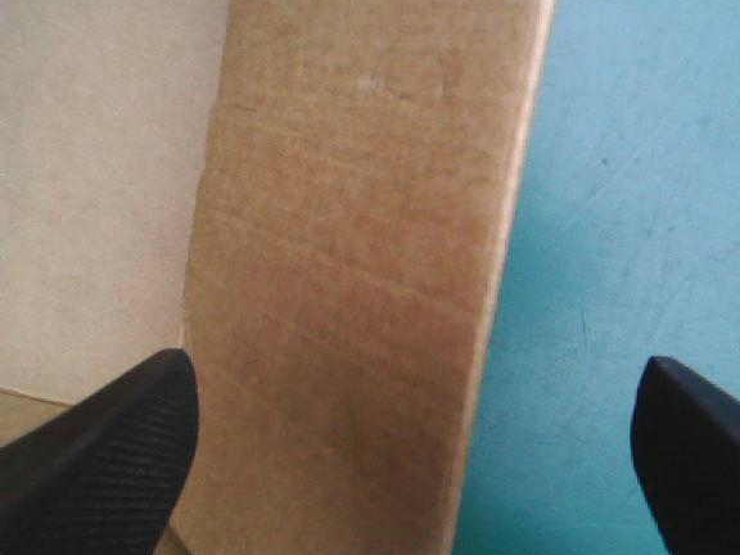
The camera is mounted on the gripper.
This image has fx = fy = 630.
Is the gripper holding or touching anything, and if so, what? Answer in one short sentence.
The gripper isn't clearly holding anything; its black fingers are open on either side of a cardboard edge.

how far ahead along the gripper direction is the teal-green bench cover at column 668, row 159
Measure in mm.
100 millimetres forward.

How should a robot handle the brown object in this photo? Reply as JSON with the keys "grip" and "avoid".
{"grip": "pinch the thin edge gently", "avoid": "squeezing or bending it hard enough to crease or tear it"}

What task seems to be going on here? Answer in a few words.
Handling a cardboard box flap

